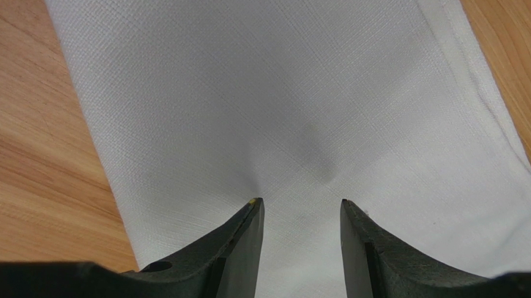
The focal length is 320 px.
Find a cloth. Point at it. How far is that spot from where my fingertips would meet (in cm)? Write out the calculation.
Where the fingertips would meet: pixel (301, 205), depth ~ 14.9 cm
Cloth: pixel (304, 97), depth ~ 13.3 cm
Ahead = object depth - fingertip depth = 13.3 - 14.9 = -1.6 cm
Right of the fingertips ~ 0.1 cm
Down from the fingertips ~ -4.7 cm
Straight-line distance = sqrt(ahead**2 + right**2 + down**2) = sqrt((-1.6)**2 + 0.1**2 + (-4.7)**2) = 5.0 cm
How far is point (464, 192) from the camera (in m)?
0.202
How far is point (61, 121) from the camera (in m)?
0.112
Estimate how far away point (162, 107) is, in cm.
11.8
